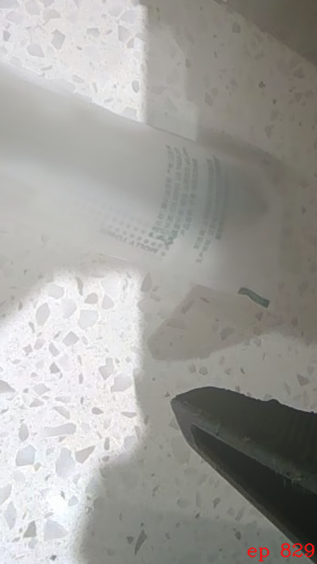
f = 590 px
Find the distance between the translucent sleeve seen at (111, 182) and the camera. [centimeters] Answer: About 12 centimetres
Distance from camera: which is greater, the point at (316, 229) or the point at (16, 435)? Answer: The point at (316, 229)
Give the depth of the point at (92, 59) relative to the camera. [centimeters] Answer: About 14 centimetres
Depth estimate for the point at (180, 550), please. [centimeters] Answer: About 16 centimetres
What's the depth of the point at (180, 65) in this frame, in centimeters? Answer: About 15 centimetres
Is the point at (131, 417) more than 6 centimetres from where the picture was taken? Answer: Yes
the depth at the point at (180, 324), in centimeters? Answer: About 15 centimetres
